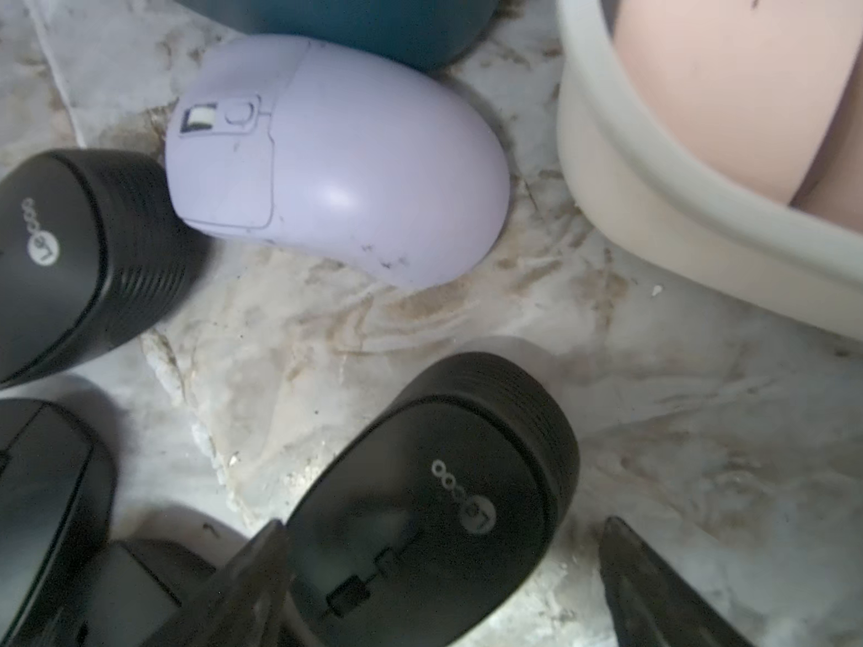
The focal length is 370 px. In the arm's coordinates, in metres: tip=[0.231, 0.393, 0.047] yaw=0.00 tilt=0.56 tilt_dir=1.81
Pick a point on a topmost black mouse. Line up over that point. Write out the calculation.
Topmost black mouse: at (73, 256)
Going straight down, the gripper lands at: (450, 531)
Offset right in the image ≈ -0.111 m
Offset up in the image ≈ 0.071 m
Image right, in the arm's axes = (cos(yaw), sin(yaw)) = (cos(0.00), sin(0.00)) = (1.000, 0.000)
Image up, in the arm's axes = (-sin(yaw), cos(yaw)) = (0.000, 1.000)
Move = offset right · image right + offset up · image up = -0.111 · (1.000, 0.000) + 0.071 · (0.000, 1.000) = (-0.111, 0.071) m
Goal = tip + move = (0.231, 0.393) + (-0.111, 0.071) = (0.120, 0.464) m
Length of the move = √((-0.111)² + 0.071²) = 0.132 m
Lined up before the move (within 0.02 m)? 0.132 ≥ 0.02, so no
